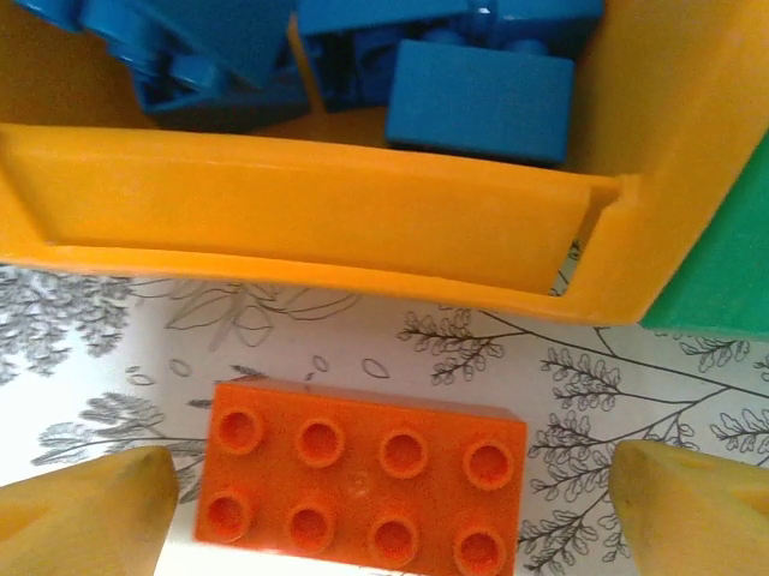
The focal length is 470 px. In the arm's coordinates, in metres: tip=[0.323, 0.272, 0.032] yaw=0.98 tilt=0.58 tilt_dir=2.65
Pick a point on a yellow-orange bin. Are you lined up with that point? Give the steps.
Yellow-orange bin: at (105, 192)
Spot straight below the gripper: (394, 466)
Error right in the picture ≈ -0.044 m
Error up in the picture ≈ 0.049 m
Picture right, in the arm's axes = (cos(yaw), sin(yaw)) = (cos(0.98), sin(0.98)) = (0.557, 0.830)
Picture up, in the arm's axes = (-sin(yaw), cos(yaw)) = (-0.830, 0.557)
Move = error right × picture right + error up × picture up = -0.044 × (0.557, 0.830) + 0.049 × (-0.830, 0.557) = (-0.065, -0.009) m
Goal = tip + move = (0.323, 0.272) + (-0.065, -0.009) = (0.258, 0.263) m
Length of the move = √((-0.065)² + (-0.009)²) = 0.066 m
Lined up (within 0.02 m)? 0.066 ≥ 0.02, so no
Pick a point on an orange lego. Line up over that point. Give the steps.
Orange lego: at (314, 474)
Spot straight below the gripper: (394, 466)
Error right in the picture ≈ -0.015 m
Error up in the picture ≈ -0.001 m
Picture right, in the arm's axes = (cos(yaw), sin(yaw)) = (cos(0.98), sin(0.98)) = (0.557, 0.830)
Picture up, in the arm's axes = (-sin(yaw), cos(yaw)) = (-0.830, 0.557)
Move = error right × picture right + error up × picture up = -0.015 × (0.557, 0.830) + (-0.001) × (-0.830, 0.557) = (-0.008, -0.013) m
Goal = tip + move = (0.323, 0.272) + (-0.008, -0.013) = (0.315, 0.259) m
Length of the move = √((-0.008)² + (-0.013)²) = 0.015 m
Lined up before the move (within 0.02 m)? 0.015 < 0.02, so yes
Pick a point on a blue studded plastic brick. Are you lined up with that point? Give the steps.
Blue studded plastic brick: at (469, 101)
Spot straight below the gripper: (394, 466)
Error right in the picture ≈ 0.015 m
Error up in the picture ≈ 0.065 m
Picture right, in the arm's axes = (cos(yaw), sin(yaw)) = (cos(0.98), sin(0.98)) = (0.557, 0.830)
Picture up, in the arm's axes = (-sin(yaw), cos(yaw)) = (-0.830, 0.557)
Move = error right × picture right + error up × picture up = 0.015 × (0.557, 0.830) + 0.065 × (-0.830, 0.557) = (-0.046, 0.049) m
Goal = tip + move = (0.323, 0.272) + (-0.046, 0.049) = (0.277, 0.321) m
Length of the move = √((-0.046)² + 0.049²) = 0.067 m
Lined up (within 0.02 m)? 0.067 ≥ 0.02, so no
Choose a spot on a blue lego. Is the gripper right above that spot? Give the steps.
Blue lego: at (63, 21)
Spot straight below the gripper: (394, 466)
Error right in the picture ≈ -0.046 m
Error up in the picture ≈ 0.073 m
Picture right, in the arm's axes = (cos(yaw), sin(yaw)) = (cos(0.98), sin(0.98)) = (0.557, 0.830)
Picture up, in the arm's axes = (-sin(yaw), cos(yaw)) = (-0.830, 0.557)
Move = error right × picture right + error up × picture up = -0.046 × (0.557, 0.830) + 0.073 × (-0.830, 0.557) = (-0.086, 0.002) m
Goal = tip + move = (0.323, 0.272) + (-0.086, 0.002) = (0.237, 0.274) m
Length of the move = √((-0.086)² + 0.002²) = 0.086 m
Lined up (within 0.02 m)? 0.086 ≥ 0.02, so no
